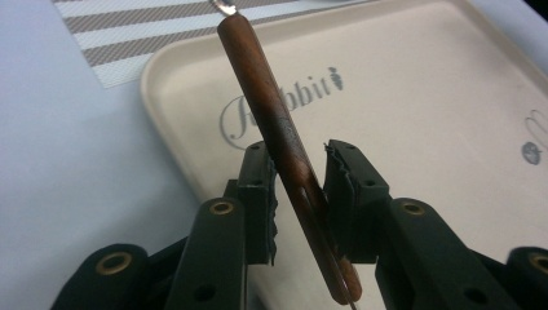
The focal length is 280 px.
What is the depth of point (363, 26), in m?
0.236
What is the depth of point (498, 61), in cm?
30.3
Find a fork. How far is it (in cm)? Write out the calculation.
Position in the image: (284, 155)
Endpoints: (273, 158), (303, 146)
Size in the image = √((303 − 273)² + (158 − 146)²) = 32 px
Real size ≈ 1.0 cm
Distance = focal length × real size / size in the image = 280 × 1.0 / 32 = 8.8 cm
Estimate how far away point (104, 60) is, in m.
0.142
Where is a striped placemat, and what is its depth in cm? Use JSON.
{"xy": [128, 32], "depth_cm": 15.4}
